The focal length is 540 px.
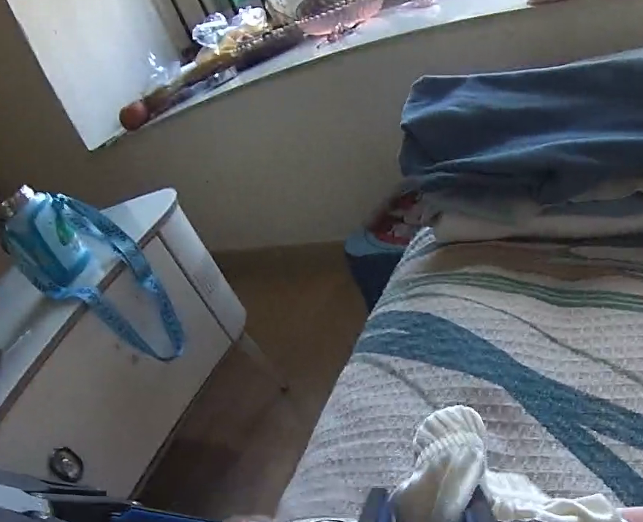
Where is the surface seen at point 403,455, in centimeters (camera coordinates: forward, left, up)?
(29.9, -4.6, -11.2)

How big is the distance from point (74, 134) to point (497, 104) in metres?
1.451

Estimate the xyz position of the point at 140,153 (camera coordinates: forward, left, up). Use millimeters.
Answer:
(1428, 500, 306)

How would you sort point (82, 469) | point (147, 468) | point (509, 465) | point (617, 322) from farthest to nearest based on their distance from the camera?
1. point (147, 468)
2. point (82, 469)
3. point (617, 322)
4. point (509, 465)

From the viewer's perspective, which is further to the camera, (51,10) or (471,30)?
(51,10)

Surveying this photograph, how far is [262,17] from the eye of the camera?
1.460 metres

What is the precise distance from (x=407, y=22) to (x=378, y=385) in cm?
78.6

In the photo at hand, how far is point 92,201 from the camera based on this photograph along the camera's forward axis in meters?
1.714

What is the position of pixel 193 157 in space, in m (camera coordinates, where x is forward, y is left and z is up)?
(1.327, 0.322, 0.265)

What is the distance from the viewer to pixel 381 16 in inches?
45.84

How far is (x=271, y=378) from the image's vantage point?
1090 millimetres

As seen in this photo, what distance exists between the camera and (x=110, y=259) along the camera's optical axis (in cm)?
73.2

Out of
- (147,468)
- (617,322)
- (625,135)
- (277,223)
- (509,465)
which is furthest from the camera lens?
(277,223)

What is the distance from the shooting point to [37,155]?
5.665ft

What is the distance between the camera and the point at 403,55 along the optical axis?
88.1 cm

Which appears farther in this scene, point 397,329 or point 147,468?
point 147,468

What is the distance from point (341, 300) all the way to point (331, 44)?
0.553m

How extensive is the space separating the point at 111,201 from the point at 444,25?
47.35 inches

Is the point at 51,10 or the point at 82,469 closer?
the point at 82,469

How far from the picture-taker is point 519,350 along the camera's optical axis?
32.5 centimetres

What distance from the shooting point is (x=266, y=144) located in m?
1.179

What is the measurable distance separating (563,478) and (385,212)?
736 millimetres

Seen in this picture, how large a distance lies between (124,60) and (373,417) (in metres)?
1.656
